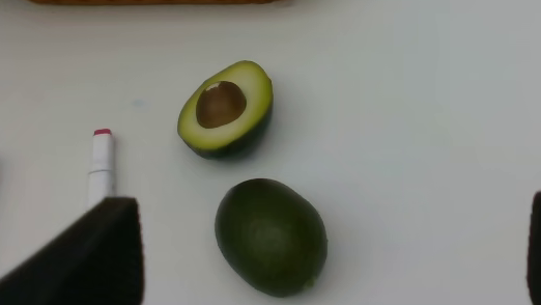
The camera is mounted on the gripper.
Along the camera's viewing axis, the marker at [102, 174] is 43.5 cm out.
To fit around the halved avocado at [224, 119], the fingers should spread 7.5 cm.
